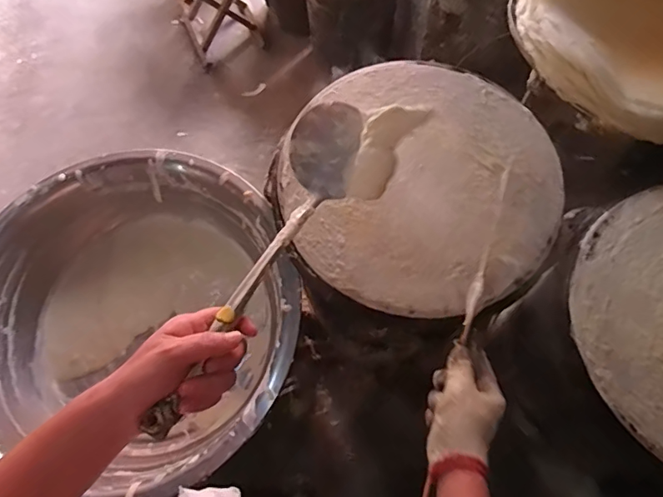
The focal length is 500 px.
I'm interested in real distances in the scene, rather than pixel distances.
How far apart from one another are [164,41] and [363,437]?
63.16 inches

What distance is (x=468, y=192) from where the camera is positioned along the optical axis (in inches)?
26.89

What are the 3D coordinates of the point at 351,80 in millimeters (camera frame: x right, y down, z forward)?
(31, -258, 764)

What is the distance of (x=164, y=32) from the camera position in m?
1.916

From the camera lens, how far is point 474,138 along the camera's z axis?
0.720 meters

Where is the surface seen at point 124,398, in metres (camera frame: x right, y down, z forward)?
(-0.158, 0.114, 0.380)

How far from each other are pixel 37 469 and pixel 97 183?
2.112ft

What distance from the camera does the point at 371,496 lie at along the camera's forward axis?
4.548ft

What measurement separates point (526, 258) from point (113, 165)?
0.711m

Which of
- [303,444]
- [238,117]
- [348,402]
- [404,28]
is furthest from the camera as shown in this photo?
[238,117]

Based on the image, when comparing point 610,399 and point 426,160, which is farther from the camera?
point 426,160

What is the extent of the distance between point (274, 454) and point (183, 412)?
99.3cm

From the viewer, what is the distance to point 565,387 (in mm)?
870

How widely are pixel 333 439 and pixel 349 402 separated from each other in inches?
5.28

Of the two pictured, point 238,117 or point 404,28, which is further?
point 238,117

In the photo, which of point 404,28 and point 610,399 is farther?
point 404,28

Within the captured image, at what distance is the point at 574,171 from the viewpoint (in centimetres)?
109.1

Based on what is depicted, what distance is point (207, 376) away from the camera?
406mm

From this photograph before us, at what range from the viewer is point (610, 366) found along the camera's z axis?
1.970ft

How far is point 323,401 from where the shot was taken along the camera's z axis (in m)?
1.455

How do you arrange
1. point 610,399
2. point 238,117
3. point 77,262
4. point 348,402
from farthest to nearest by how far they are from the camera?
point 238,117, point 348,402, point 77,262, point 610,399

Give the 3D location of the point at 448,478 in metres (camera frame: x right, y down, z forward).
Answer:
(0.110, 0.215, 0.467)

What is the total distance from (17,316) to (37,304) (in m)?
0.039
